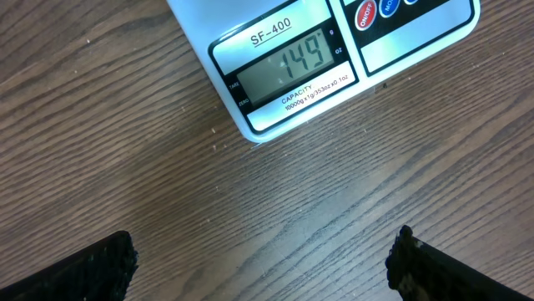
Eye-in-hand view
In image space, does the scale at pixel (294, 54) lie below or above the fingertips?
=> above
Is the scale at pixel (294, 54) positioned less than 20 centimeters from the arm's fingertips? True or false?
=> true
